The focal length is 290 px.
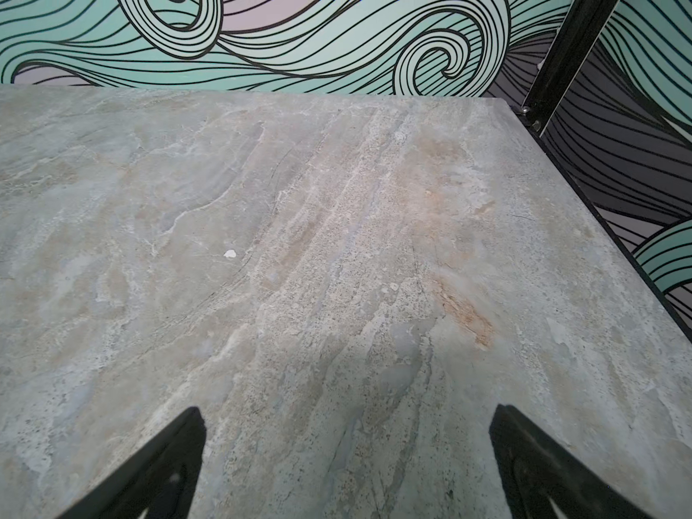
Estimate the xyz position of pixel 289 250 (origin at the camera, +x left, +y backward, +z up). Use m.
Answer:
(0.042, -0.222, 0.006)

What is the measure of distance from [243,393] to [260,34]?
15.06 inches

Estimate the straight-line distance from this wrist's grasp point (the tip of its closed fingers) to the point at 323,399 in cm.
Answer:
7.0

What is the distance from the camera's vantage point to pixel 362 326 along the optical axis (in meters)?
0.19

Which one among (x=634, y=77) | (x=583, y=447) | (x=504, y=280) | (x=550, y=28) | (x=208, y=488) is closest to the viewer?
(x=208, y=488)

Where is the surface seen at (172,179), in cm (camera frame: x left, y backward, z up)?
(15.7, -26.4, 6.8)

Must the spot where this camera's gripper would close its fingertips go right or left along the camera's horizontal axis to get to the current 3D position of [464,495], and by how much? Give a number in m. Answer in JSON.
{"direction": "right", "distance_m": 0.056}

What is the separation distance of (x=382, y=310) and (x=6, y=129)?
411 millimetres

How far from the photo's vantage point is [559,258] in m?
0.23

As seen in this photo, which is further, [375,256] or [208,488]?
[375,256]

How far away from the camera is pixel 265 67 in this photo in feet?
1.24

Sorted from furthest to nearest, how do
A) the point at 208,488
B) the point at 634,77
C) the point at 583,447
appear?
1. the point at 634,77
2. the point at 583,447
3. the point at 208,488

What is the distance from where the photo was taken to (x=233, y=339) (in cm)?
17.9

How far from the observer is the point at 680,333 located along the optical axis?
197 mm

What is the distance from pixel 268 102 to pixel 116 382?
313 mm

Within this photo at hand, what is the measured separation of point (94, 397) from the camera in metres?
0.16

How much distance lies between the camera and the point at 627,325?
0.20 metres

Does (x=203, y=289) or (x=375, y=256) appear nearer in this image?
(x=203, y=289)

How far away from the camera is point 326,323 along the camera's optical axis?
0.19 meters

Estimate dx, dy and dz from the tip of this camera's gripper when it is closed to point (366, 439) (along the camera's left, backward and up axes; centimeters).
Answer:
(-1.1, -5.4, -3.6)

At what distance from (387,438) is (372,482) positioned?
0.063 feet

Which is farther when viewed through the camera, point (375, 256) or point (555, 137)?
point (555, 137)

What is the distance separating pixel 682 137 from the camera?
0.25 metres

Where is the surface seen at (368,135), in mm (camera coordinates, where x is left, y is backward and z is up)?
(-26, -323, 130)

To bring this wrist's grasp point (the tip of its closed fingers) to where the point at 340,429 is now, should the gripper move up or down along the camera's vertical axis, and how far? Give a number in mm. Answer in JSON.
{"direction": "down", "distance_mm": 33}

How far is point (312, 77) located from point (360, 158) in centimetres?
17.2

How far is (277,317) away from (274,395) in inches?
1.79
